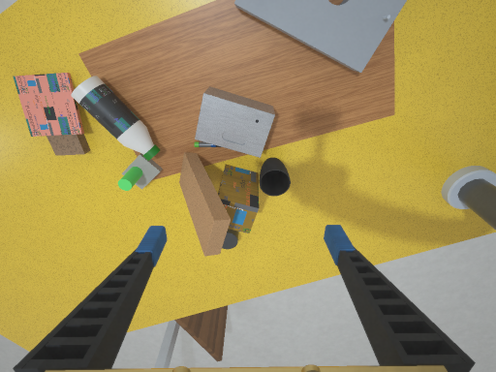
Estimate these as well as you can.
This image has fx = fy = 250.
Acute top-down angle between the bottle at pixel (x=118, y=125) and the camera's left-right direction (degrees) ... 53°
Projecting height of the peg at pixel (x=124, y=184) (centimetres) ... 5.0cm
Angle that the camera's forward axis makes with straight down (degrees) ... 31°
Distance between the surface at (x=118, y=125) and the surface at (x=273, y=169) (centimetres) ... 26.3cm
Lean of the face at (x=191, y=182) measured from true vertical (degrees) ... 25°
